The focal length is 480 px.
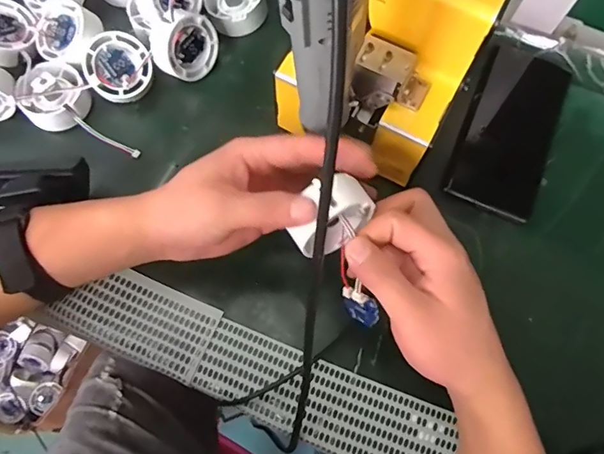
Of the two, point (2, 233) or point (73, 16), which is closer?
point (2, 233)

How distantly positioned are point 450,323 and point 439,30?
0.184m

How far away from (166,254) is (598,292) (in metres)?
0.338

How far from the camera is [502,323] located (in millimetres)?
371

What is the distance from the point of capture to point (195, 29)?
407 mm

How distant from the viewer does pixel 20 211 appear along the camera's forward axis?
1.058 feet

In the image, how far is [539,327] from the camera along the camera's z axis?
37.3cm

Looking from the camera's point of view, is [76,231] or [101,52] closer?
[76,231]

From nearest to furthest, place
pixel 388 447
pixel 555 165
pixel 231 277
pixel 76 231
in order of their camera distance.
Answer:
pixel 76 231 → pixel 388 447 → pixel 231 277 → pixel 555 165

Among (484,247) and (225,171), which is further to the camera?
(484,247)

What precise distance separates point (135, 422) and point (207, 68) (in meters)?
0.388

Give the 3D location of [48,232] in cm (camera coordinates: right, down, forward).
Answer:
(-16.1, 0.3, 30.9)

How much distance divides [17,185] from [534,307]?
397 mm

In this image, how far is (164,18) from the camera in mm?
396

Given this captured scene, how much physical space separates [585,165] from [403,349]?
25.9 cm

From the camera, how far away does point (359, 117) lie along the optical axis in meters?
0.352

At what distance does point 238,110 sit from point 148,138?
8.2 centimetres

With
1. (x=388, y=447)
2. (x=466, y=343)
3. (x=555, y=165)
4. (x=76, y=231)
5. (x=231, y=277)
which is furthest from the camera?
(x=555, y=165)

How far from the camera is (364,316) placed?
30.9 centimetres

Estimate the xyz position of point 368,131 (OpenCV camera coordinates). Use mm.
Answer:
(49, -70, 356)

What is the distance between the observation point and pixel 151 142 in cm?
42.0

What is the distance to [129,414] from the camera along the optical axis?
53.9 centimetres

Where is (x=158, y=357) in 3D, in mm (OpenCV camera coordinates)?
(-106, 97, 358)
